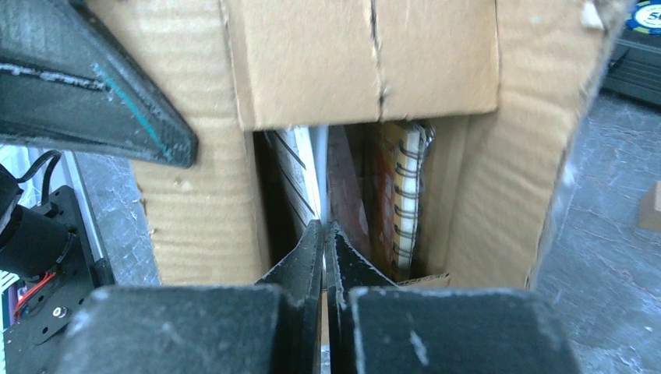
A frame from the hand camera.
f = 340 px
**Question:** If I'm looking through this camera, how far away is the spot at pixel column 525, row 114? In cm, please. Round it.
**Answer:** 11 centimetres

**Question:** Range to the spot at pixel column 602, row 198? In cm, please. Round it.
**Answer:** 25 centimetres

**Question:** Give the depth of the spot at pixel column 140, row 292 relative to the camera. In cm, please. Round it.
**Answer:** 3 centimetres

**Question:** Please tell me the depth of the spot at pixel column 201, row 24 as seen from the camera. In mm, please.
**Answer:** 108 millimetres

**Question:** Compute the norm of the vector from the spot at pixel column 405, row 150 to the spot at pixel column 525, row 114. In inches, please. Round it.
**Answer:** 2 inches

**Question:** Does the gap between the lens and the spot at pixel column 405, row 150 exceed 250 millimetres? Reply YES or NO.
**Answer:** NO

